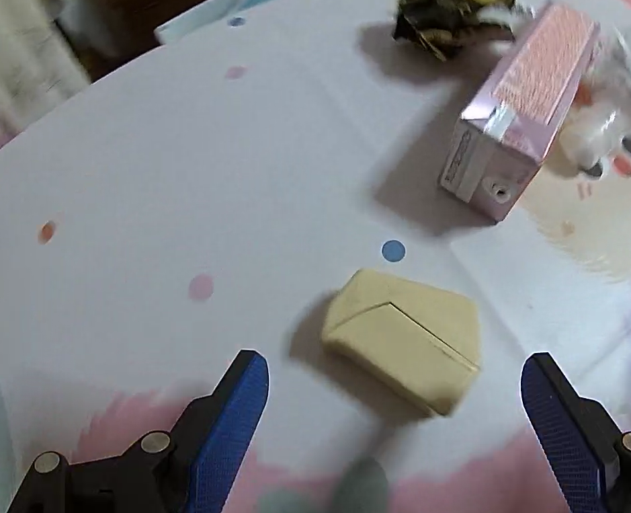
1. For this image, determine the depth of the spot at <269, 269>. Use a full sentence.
The camera sees the spot at <269, 269> at a depth of 20.5 cm.
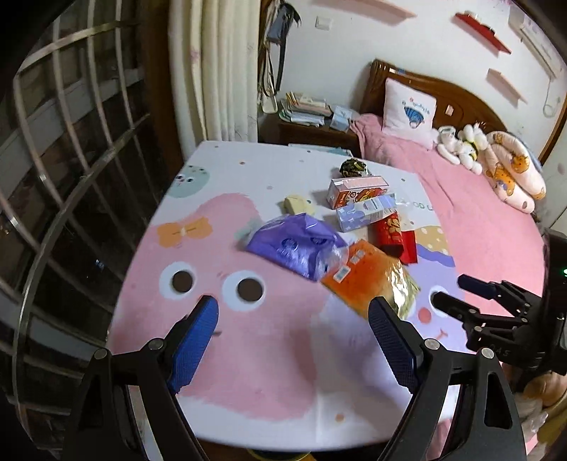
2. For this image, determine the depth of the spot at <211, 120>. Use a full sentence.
The camera sees the spot at <211, 120> at a depth of 66.2 cm.
